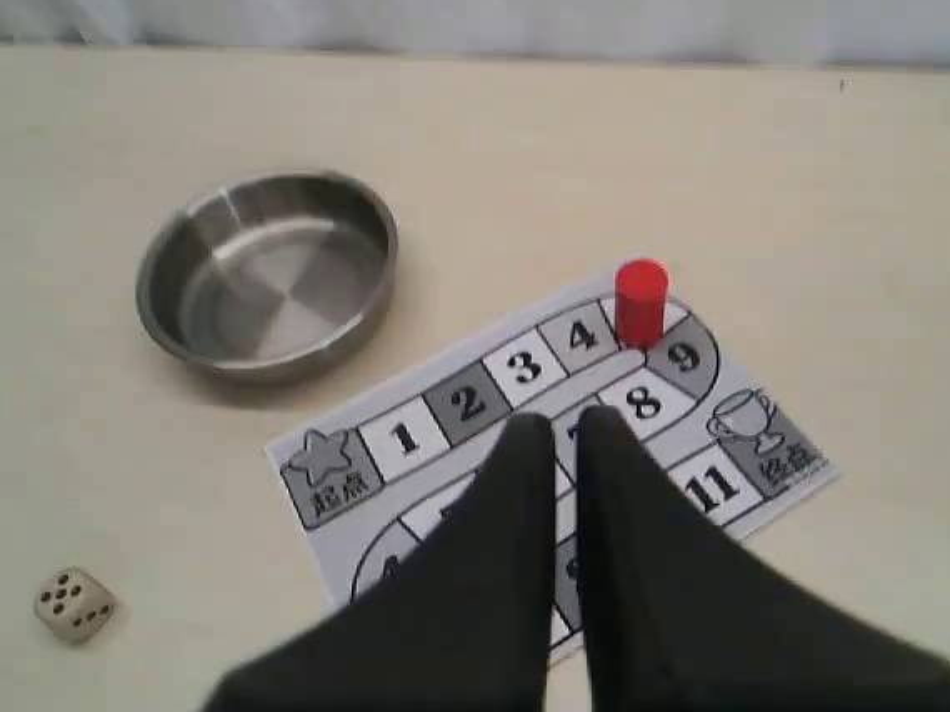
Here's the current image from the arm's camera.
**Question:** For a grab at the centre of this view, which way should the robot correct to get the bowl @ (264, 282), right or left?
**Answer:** Left.

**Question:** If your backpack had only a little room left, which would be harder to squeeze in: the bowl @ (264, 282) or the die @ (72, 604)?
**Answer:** The bowl.

